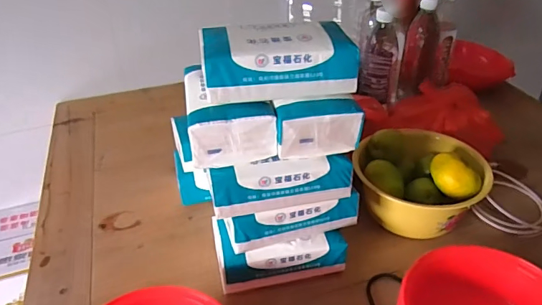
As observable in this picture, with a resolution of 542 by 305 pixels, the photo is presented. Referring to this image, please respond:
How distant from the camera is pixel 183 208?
2.240 ft

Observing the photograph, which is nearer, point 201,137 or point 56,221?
point 201,137

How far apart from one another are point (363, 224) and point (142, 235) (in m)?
0.323

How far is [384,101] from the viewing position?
33.01 inches

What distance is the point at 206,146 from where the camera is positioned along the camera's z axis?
45.6 centimetres

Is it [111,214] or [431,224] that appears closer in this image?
[431,224]

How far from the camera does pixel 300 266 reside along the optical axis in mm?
547

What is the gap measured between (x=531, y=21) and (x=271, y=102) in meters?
1.232

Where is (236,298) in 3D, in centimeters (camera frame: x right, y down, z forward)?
(-4.3, 18.0, 54.3)

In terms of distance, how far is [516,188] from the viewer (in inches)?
27.05

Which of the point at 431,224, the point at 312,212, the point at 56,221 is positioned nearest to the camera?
the point at 312,212

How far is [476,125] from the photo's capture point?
72.3 centimetres

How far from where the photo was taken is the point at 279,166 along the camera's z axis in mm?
476

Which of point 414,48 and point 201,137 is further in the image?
point 414,48

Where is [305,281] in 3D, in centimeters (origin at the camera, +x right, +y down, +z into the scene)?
(4.4, 16.6, 56.5)

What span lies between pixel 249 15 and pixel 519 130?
0.713m

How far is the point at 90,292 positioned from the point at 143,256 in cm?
7.8

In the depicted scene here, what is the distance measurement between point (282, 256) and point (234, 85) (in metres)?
0.217

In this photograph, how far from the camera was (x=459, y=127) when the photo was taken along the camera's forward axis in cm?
71.1

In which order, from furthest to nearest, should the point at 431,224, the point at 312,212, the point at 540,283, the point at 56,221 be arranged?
the point at 56,221 → the point at 431,224 → the point at 312,212 → the point at 540,283

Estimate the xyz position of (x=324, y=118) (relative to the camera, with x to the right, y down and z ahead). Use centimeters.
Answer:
(5.5, -3.6, 45.9)

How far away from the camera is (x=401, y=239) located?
2.008 feet

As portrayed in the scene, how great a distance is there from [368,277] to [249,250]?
0.539 feet
